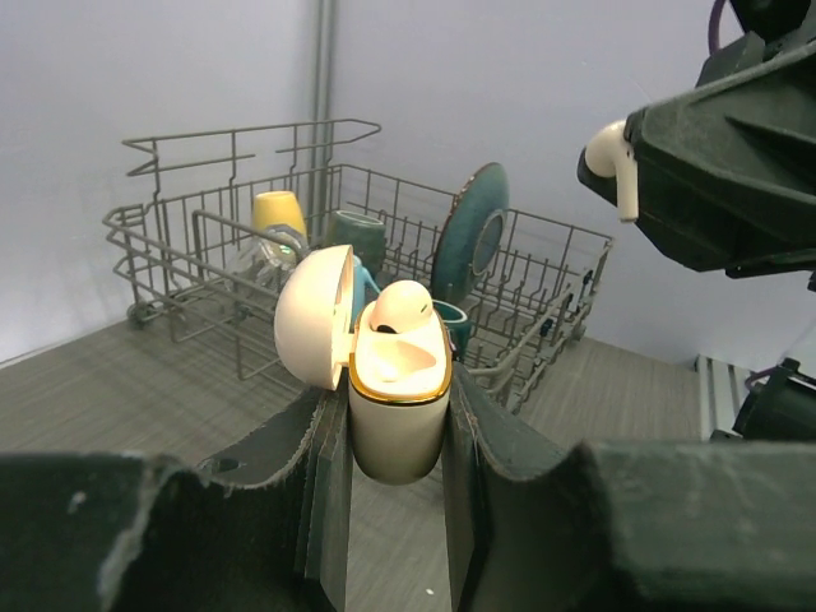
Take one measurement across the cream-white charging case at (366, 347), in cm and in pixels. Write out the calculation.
Real span ~ 5.1 cm
Edge pixels: (302, 261), (440, 446)
Span in the image = sqrt((440 - 302)**2 + (446 - 261)**2) = 231 px
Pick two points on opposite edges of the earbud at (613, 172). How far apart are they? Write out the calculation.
Real span ~ 2.9 cm
Edge pixels: (602, 129), (626, 220)
Span in the image = sqrt((626 - 602)**2 + (220 - 129)**2) = 94 px
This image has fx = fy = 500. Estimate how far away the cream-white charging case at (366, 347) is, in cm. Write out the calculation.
Depth = focal length * real span / span in the image = 500 * 5.1 / 231 = 11.0 cm
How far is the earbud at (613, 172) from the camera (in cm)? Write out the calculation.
Depth = focal length * real span / span in the image = 500 * 2.9 / 94 = 15.4 cm
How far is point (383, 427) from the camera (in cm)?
10.5
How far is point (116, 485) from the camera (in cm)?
3.2
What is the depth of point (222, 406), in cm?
52.6
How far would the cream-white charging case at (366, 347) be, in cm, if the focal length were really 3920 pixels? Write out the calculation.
Depth = focal length * real span / span in the image = 3920 * 5.1 / 231 = 86.5 cm
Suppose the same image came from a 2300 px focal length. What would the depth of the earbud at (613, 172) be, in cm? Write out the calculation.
Depth = focal length * real span / span in the image = 2300 * 2.9 / 94 = 71.0 cm
